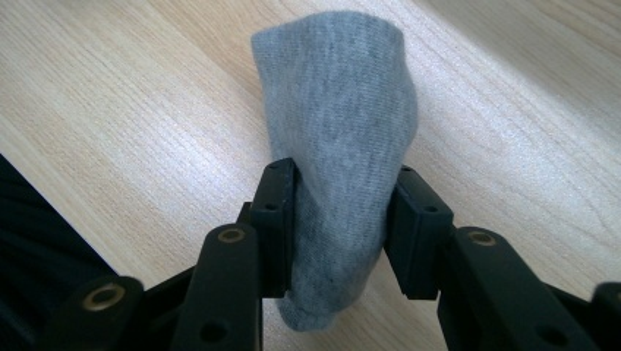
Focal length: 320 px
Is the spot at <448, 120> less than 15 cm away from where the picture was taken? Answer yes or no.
Yes.

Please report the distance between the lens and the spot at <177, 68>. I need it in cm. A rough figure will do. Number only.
13

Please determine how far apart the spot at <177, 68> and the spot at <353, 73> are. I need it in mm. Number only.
93

